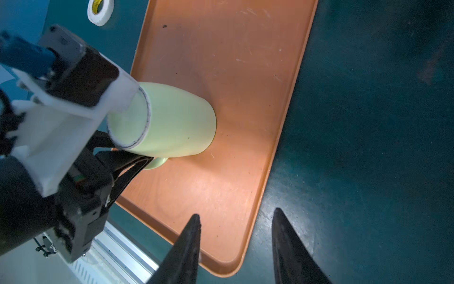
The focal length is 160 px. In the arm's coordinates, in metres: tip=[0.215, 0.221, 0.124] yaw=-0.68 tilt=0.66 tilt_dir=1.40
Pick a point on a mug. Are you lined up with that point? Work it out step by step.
Mug: at (176, 123)
Spot straight below the gripper: (260, 185)
Error right in the picture ≈ -0.073 m
Error up in the picture ≈ 0.066 m
Picture right, in the arm's axes = (cos(yaw), sin(yaw)) = (cos(-0.68), sin(-0.68)) = (0.778, -0.629)
Picture up, in the arm's axes = (-sin(yaw), cos(yaw)) = (0.629, 0.778)
Move = error right · picture right + error up · picture up = -0.073 · (0.778, -0.629) + 0.066 · (0.629, 0.778) = (-0.015, 0.097) m
Target = tip + move = (0.215, 0.221) + (-0.015, 0.097) = (0.200, 0.318) m
Length of the move = √((-0.015)² + 0.097²) = 0.098 m
Lined up (within 0.02 m)? 0.098 ≥ 0.02, so no
